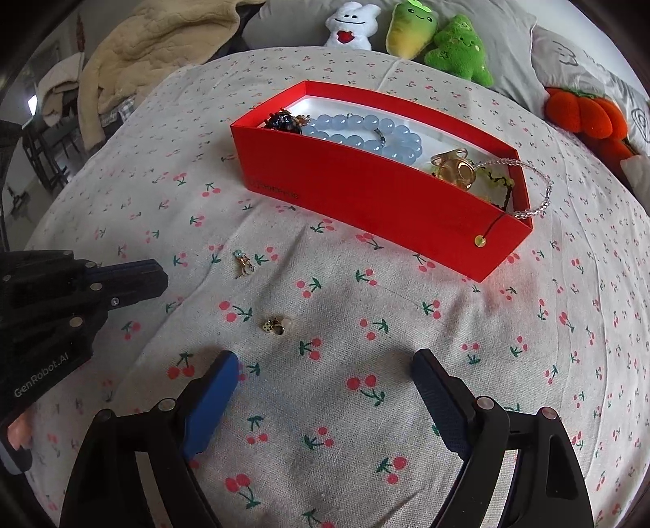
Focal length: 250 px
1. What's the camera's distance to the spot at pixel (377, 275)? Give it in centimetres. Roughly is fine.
The spot at pixel (377, 275) sits about 14 centimetres away.
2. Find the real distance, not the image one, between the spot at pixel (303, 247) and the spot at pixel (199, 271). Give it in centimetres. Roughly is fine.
They're about 6 centimetres apart.
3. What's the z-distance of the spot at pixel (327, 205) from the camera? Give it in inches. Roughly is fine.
Its depth is about 6 inches.
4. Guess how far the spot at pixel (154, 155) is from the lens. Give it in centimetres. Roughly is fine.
Close to 20 centimetres.
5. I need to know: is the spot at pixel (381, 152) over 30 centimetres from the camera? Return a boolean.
False
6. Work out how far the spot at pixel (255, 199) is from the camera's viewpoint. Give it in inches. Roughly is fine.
Around 6 inches.
